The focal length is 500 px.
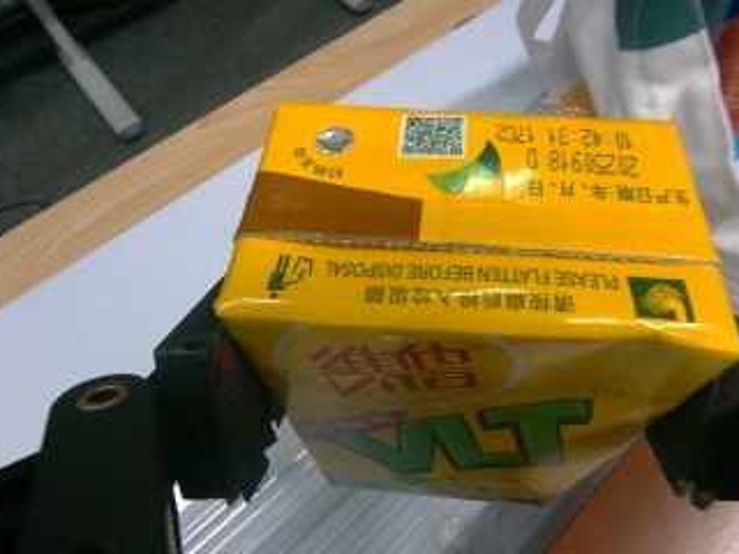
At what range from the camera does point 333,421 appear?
3.77 inches

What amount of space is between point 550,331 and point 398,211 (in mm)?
28

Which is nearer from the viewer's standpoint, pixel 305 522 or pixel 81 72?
pixel 305 522

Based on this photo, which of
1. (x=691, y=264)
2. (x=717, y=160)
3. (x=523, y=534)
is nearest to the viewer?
(x=691, y=264)

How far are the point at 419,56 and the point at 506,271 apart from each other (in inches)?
13.99

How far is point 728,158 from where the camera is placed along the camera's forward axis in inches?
6.48

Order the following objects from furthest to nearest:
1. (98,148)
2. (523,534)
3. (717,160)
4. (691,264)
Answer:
1. (98,148)
2. (523,534)
3. (717,160)
4. (691,264)

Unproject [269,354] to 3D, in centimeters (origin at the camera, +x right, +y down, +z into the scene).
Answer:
(-1.5, 1.2, 7.7)

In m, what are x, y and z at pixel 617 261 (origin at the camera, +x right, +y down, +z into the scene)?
(0.035, -0.002, 0.068)

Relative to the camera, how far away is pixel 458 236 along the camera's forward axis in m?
0.072

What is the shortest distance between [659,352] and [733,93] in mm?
258

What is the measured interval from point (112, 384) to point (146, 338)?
0.749 feet

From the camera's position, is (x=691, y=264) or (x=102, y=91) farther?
(x=102, y=91)

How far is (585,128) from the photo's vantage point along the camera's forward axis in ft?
0.262

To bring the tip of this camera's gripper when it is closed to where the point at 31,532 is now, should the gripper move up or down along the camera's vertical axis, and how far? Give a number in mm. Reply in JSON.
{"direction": "down", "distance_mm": 17}

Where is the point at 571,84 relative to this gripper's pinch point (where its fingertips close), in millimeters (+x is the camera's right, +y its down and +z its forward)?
(91, -110, 147)

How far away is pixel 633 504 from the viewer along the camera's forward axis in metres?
0.159

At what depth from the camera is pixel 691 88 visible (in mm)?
182

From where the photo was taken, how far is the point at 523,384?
75mm

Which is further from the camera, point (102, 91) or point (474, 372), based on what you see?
point (102, 91)

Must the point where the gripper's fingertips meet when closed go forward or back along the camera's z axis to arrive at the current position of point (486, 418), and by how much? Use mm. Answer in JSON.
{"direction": "back", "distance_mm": 26}

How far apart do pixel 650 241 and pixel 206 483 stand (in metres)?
0.073

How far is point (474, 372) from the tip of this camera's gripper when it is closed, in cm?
4.0

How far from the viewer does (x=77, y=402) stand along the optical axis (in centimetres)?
6.9

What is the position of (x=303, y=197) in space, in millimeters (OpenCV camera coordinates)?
(-10, -12, 77)

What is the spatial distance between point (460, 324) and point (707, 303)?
3.3 centimetres

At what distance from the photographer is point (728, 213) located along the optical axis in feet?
0.564
